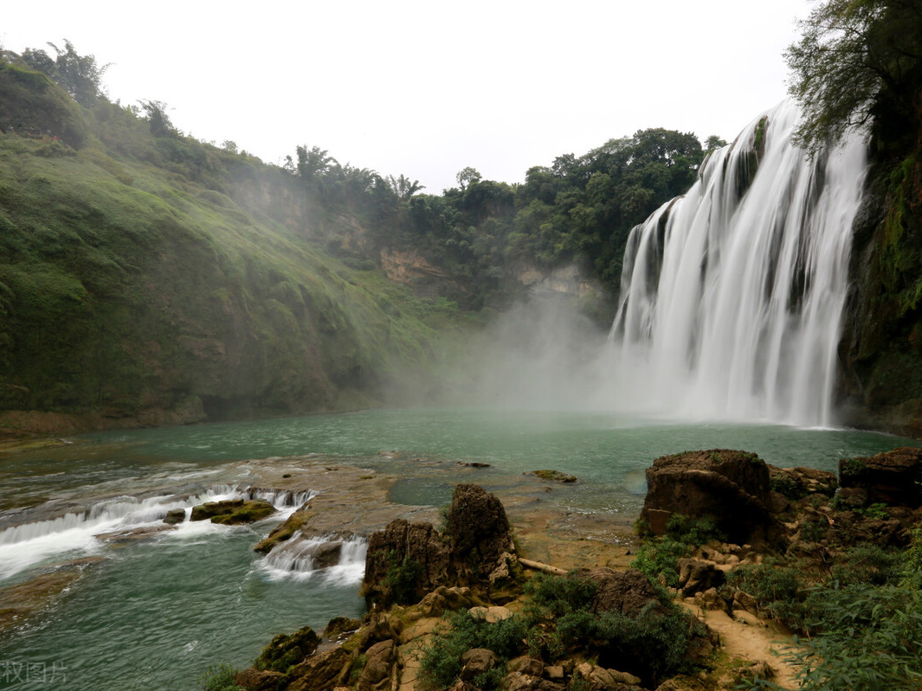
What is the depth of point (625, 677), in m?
4.145
